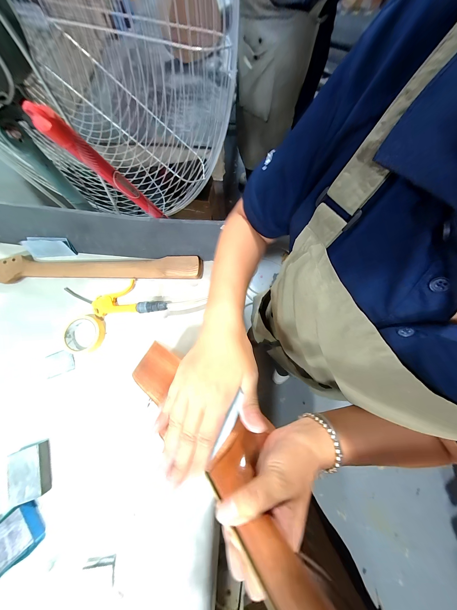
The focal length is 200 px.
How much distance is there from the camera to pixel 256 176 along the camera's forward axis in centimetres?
26.7

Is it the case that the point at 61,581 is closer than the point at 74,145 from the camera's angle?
No

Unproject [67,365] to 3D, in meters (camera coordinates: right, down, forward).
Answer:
(-0.400, 0.151, 0.495)

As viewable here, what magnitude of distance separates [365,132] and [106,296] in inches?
22.44

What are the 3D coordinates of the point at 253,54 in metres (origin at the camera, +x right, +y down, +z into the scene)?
(0.077, -0.786, 0.625)

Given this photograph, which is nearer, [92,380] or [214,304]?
[214,304]

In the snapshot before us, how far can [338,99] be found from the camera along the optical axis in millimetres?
151

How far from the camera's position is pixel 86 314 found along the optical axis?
0.52 metres

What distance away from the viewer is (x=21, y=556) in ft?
1.25

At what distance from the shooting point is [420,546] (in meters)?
1.01

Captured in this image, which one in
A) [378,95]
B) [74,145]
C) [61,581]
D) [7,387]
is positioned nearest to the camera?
[378,95]

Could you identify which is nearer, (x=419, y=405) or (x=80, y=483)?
(x=419, y=405)

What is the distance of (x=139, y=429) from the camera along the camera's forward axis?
1.521 ft

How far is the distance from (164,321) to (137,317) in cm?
6.7

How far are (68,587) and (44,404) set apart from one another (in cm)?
34.3

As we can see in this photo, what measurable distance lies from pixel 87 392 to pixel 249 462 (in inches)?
18.41

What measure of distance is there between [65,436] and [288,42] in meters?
1.22

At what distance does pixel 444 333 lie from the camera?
0.409 feet

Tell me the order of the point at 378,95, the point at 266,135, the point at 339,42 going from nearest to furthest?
the point at 378,95 < the point at 266,135 < the point at 339,42

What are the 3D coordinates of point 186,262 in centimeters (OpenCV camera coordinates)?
(-11.1, -11.3, 52.5)

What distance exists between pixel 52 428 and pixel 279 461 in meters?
0.55

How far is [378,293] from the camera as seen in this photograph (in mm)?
156

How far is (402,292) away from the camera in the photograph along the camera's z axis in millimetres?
146
